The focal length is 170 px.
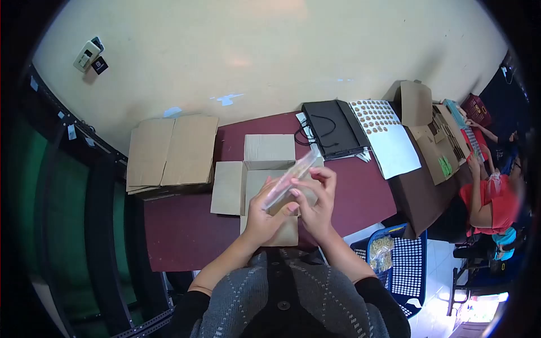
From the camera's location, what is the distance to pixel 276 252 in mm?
479

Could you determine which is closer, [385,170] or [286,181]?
[286,181]

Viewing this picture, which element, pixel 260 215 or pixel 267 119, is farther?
pixel 267 119

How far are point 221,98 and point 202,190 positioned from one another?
15.53 inches

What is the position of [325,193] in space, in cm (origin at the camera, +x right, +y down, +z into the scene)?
(8.7, 3.7, 28.1)

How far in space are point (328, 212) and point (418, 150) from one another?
921mm

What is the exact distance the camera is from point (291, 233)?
51.6 centimetres

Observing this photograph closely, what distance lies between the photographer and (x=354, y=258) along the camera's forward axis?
1.059 ft

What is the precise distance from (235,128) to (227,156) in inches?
5.67

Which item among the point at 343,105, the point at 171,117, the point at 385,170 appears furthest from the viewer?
the point at 343,105

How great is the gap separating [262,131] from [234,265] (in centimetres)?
61.3

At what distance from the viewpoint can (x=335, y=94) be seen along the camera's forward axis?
81.7 centimetres

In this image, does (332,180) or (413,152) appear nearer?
(332,180)

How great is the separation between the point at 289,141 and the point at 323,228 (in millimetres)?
415

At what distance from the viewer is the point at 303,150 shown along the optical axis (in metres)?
0.785

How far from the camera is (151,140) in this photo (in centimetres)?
58.3

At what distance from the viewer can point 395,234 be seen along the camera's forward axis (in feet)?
2.628

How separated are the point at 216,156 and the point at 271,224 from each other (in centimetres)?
58.7

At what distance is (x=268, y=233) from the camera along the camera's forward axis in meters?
0.294

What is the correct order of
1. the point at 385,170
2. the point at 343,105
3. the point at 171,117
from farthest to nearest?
the point at 343,105, the point at 385,170, the point at 171,117

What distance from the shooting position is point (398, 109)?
862 millimetres

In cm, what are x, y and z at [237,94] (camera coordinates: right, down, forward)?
(-15.7, -33.8, 68.9)

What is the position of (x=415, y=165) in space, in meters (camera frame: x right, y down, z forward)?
(0.774, -0.034, 0.709)
